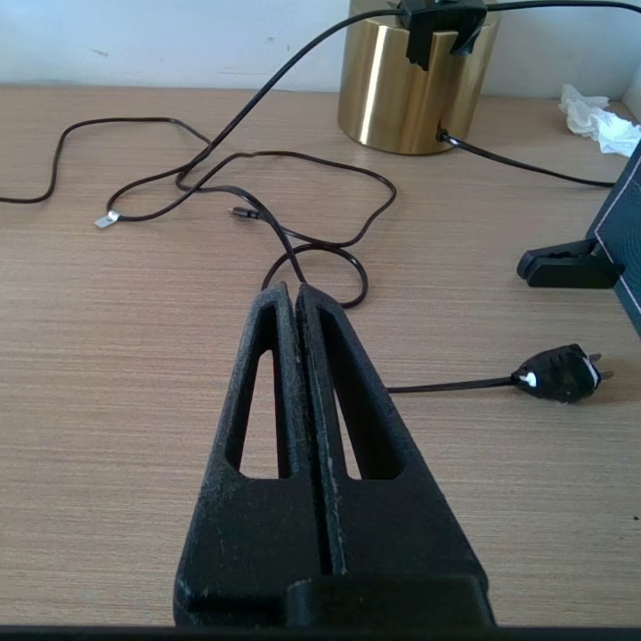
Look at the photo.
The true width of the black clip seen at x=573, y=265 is 3.2 centimeters.
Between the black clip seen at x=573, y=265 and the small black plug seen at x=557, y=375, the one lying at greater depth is the black clip.
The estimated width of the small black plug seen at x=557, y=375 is 3.4 centimeters.
